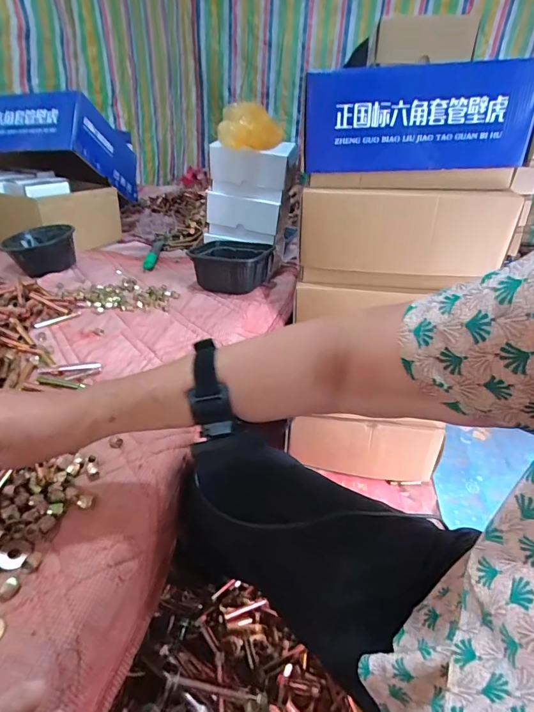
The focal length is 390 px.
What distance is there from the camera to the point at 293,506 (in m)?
0.410

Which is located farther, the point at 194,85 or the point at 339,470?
the point at 194,85

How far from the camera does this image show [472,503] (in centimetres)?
95.6

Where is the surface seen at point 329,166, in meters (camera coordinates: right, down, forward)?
(0.120, -0.366, 0.757)

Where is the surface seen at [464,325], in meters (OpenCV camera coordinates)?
(0.123, -0.019, 0.246)

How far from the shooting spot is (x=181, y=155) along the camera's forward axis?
2.265 meters

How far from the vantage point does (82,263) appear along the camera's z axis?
3.109ft

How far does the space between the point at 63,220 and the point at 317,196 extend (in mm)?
661

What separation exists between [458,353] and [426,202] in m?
0.557

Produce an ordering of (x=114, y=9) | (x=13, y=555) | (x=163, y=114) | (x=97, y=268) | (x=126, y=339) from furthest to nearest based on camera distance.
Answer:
1. (x=163, y=114)
2. (x=114, y=9)
3. (x=97, y=268)
4. (x=126, y=339)
5. (x=13, y=555)

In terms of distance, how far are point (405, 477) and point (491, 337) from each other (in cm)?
86.9

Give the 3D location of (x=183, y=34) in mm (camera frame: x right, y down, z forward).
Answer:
(-422, -1611, 1968)

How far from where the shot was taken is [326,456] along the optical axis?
1.024 meters

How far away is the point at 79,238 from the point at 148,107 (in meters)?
1.207

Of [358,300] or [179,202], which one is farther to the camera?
[179,202]

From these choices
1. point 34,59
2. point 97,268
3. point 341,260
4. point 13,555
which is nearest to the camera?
point 13,555

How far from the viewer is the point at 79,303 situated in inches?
30.13

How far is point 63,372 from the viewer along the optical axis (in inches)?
22.25

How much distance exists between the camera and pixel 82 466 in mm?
425

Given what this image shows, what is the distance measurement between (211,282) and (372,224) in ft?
1.117

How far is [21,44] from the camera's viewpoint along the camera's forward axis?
1.162m

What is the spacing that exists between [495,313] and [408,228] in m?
0.555

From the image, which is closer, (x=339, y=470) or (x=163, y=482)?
(x=163, y=482)
